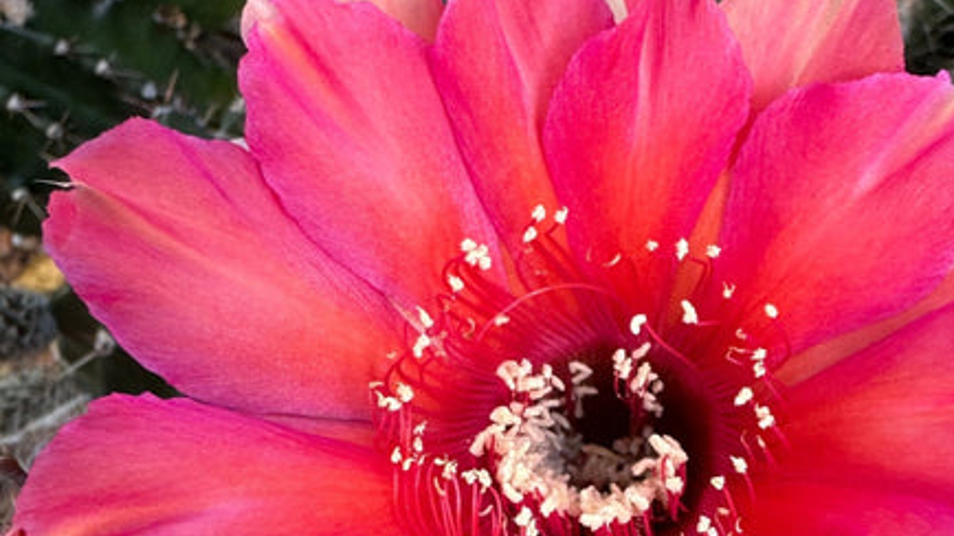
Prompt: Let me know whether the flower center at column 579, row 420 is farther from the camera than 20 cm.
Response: yes

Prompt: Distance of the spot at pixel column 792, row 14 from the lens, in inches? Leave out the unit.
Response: 10.6

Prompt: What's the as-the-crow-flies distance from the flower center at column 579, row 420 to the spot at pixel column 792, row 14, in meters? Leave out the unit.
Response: 0.062

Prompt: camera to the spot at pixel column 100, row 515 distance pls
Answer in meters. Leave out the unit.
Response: 0.253

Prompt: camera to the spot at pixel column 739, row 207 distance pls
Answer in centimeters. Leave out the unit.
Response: 26.8

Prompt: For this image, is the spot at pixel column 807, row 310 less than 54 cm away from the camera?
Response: yes

